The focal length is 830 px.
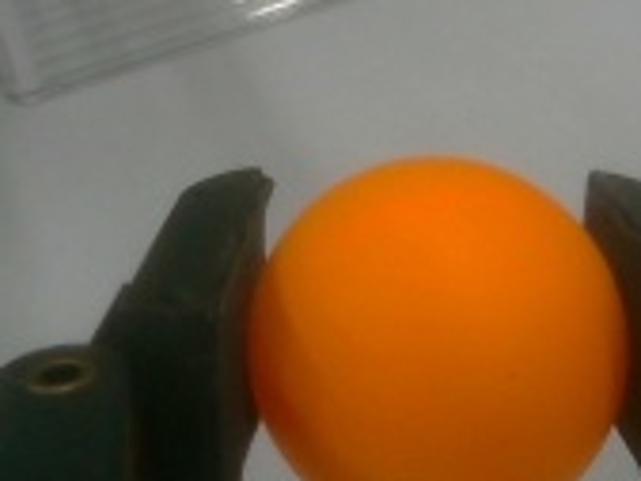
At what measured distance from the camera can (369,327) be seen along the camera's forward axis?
0.065m

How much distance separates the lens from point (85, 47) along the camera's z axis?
0.270 metres

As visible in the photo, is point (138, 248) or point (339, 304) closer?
point (339, 304)

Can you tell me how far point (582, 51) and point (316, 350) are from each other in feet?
0.747

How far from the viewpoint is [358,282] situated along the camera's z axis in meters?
0.067

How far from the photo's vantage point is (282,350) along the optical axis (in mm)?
74

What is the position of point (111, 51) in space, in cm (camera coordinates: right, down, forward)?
(-7.0, -6.4, 27.6)

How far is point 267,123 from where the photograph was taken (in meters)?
0.256

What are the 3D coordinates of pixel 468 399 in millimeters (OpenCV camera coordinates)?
(11, 12, 64)

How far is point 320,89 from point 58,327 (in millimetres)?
109

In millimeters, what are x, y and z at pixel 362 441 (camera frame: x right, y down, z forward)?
(3, 16, 68)

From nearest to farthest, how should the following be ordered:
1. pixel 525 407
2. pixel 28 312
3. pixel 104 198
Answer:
pixel 525 407 < pixel 28 312 < pixel 104 198

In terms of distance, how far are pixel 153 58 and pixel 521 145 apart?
4.96 inches

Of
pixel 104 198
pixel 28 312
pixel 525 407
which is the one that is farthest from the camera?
pixel 104 198

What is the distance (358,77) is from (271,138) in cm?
3.8

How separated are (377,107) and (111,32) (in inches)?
3.61

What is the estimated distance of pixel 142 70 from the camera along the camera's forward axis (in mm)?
275

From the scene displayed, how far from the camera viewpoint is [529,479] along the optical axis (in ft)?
0.228

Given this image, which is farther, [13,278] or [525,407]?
[13,278]

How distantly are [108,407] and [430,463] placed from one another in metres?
0.025

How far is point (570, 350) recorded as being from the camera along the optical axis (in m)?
0.068

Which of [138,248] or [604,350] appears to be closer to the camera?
[604,350]

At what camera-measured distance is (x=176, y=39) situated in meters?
0.281
